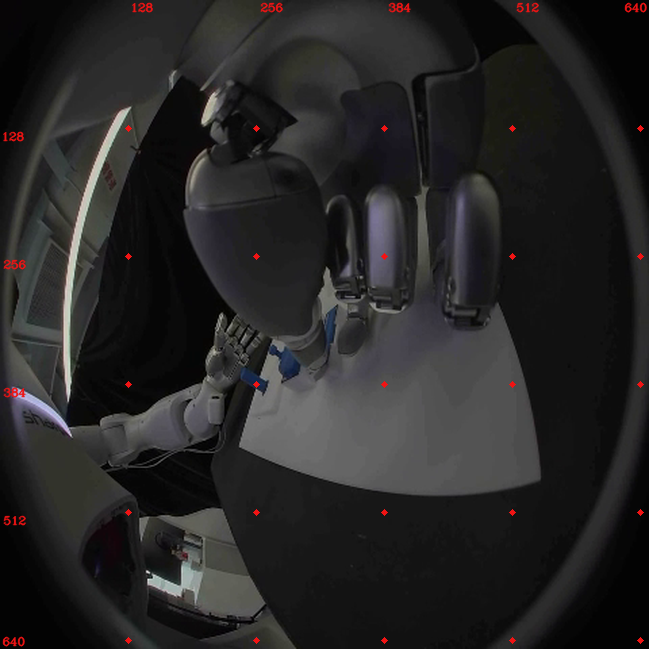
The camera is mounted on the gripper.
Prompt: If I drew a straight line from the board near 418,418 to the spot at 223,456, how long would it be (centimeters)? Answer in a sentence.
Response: distance from the board near 418,418 to the spot at 223,456 is roughly 52.5 cm

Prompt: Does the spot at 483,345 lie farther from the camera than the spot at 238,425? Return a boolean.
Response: false

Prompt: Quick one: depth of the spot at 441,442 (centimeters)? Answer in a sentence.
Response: Seen from the camera, the spot at 441,442 lies at a depth of 6.5 cm.

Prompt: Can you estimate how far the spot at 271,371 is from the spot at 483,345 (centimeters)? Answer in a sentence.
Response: Going straight from the spot at 483,345 to the spot at 271,371 covers 29.5 cm.

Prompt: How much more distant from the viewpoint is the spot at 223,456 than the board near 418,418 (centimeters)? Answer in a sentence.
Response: The depth offset of the spot at 223,456 relative to the board near 418,418 is 32.0 cm.

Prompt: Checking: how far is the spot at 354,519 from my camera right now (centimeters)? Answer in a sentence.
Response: The spot at 354,519 has a depth from the camera of 8.0 cm.

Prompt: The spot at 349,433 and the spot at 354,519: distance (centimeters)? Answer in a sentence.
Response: A straight line from the spot at 349,433 to the spot at 354,519 would be 4.5 cm long.

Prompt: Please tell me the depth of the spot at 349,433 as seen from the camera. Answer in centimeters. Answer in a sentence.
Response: The spot at 349,433 has a depth from the camera of 11.2 cm.

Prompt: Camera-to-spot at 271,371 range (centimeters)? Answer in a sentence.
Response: The spot at 271,371 sits 29.9 cm from the camera.

